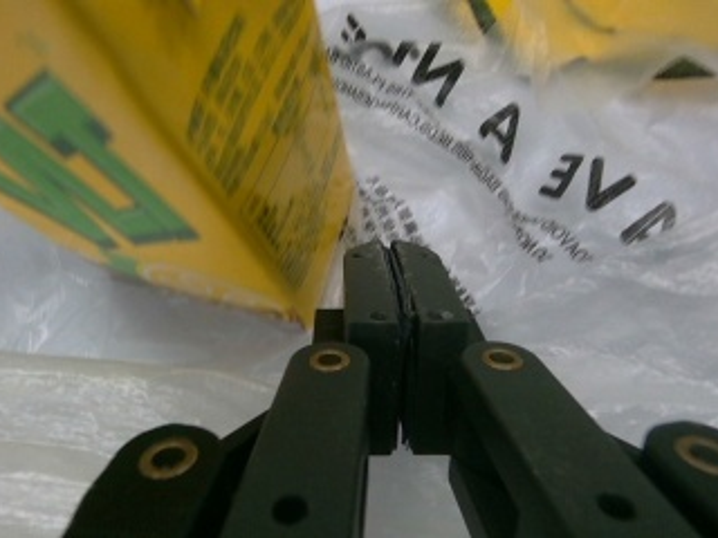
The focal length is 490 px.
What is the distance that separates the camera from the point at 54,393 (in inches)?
5.05

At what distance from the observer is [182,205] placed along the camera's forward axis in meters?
0.071

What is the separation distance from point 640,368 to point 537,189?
4.8cm

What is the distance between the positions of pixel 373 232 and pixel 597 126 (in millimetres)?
65

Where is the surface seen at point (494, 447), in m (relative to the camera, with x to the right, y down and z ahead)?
(0.017, 0.023, 0.061)

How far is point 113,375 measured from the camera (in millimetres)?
128

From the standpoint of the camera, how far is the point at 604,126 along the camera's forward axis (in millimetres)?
128

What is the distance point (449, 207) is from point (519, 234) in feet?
0.062

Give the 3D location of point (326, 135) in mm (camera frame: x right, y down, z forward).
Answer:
(-7, -27, 99)

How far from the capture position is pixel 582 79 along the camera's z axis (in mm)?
135

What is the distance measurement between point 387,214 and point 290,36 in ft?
0.208

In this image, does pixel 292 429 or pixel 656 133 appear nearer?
pixel 292 429

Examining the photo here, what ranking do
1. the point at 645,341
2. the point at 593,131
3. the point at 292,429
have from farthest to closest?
1. the point at 593,131
2. the point at 645,341
3. the point at 292,429

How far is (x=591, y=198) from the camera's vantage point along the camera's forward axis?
12.0 centimetres

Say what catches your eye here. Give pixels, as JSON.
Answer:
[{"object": "clear plastic bag", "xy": [602, 279]}]

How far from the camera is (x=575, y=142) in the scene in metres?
0.127

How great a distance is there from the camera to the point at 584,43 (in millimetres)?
138

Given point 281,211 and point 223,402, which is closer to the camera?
point 281,211
